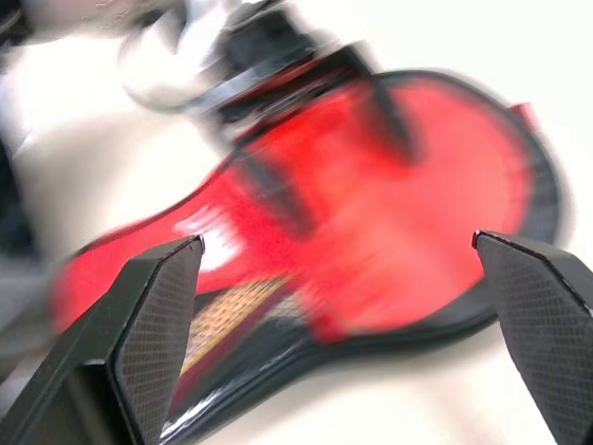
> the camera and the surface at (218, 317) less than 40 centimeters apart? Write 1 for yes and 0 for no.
1
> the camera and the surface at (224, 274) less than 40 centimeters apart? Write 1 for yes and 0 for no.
1
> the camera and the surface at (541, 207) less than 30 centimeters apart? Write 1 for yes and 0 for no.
1
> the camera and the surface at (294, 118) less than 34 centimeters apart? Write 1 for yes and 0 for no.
1
